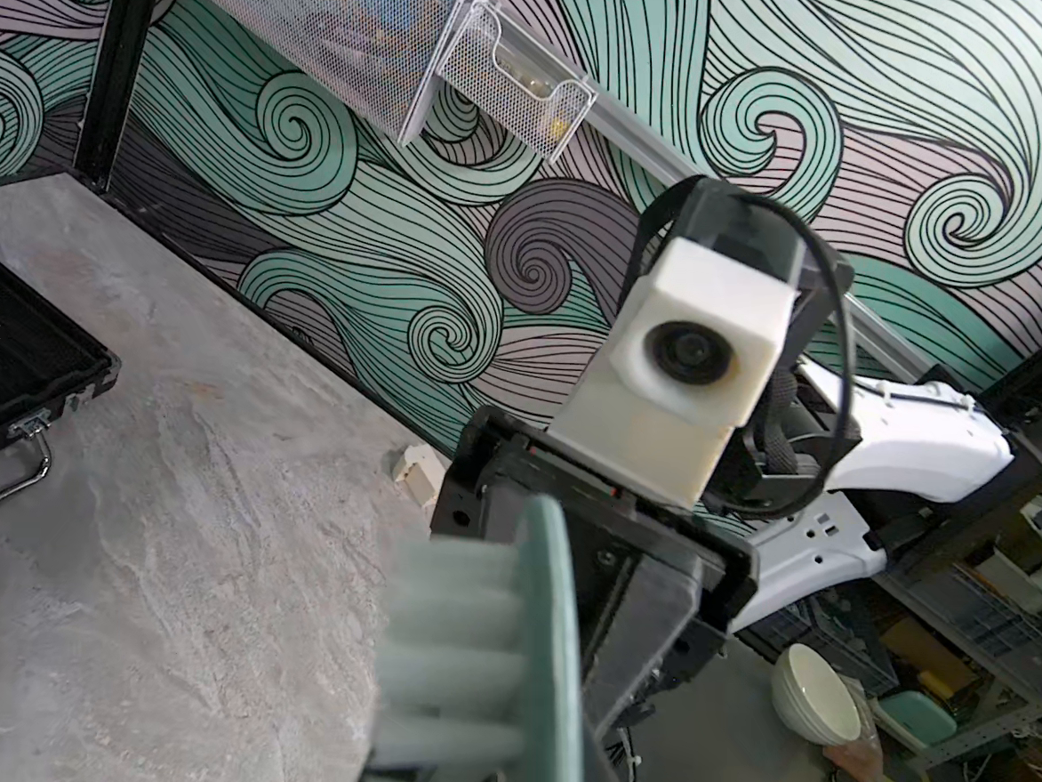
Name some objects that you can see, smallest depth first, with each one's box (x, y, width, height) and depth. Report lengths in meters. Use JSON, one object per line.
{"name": "small white plastic object", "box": [393, 444, 52, 67], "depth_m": 0.692}
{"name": "white bowl", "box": [771, 644, 91, 102], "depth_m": 0.771}

